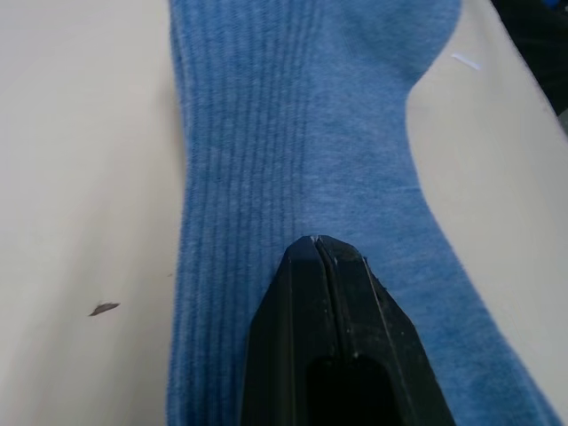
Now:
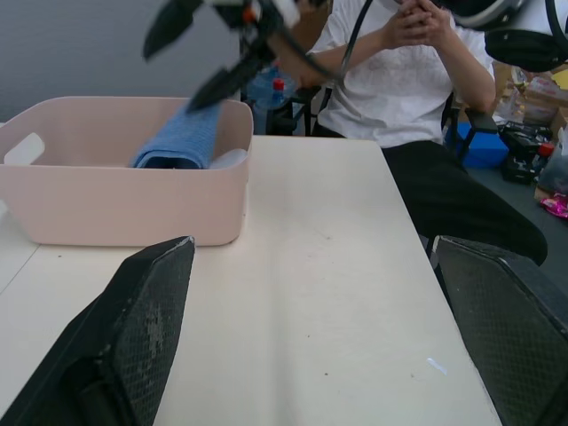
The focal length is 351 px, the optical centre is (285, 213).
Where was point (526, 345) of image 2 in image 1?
on the gripper
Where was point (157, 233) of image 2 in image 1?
out of view
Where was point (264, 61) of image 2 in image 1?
out of view
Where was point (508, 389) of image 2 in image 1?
on the gripper
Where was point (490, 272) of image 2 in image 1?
on the gripper
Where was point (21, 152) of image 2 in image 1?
out of view
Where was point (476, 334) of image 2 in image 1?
on the gripper
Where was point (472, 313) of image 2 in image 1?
on the gripper
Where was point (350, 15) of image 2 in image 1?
out of view
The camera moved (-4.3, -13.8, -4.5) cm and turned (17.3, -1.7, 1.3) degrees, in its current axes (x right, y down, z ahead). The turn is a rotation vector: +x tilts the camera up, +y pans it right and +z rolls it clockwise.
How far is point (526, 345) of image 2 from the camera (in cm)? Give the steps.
Match in image 1: it moves with the camera, so can't triangulate
Estimated depth ≈ 6.4 cm
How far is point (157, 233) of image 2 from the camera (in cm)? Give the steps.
Match in image 1: out of view, so can't triangulate
Estimated depth ≈ 34.6 cm
